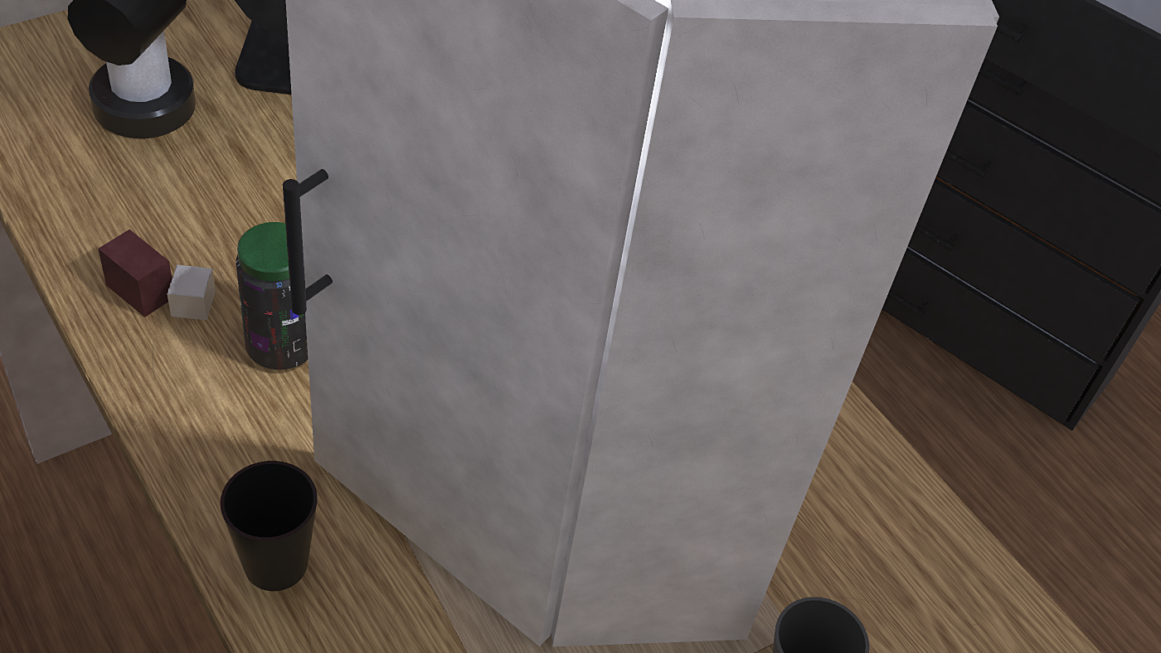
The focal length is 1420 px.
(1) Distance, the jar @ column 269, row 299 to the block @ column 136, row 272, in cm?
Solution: About 16 centimeters
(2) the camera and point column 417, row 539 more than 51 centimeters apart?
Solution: Yes
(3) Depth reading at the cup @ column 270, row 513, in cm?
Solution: About 119 centimeters
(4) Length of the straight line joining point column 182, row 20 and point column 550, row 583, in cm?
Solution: About 89 centimeters
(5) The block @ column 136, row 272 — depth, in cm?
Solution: About 132 centimeters
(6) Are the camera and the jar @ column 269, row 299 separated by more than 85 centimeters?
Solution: Yes
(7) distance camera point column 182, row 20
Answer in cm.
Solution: About 164 centimeters
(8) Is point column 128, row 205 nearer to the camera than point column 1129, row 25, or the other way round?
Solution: Point column 128, row 205
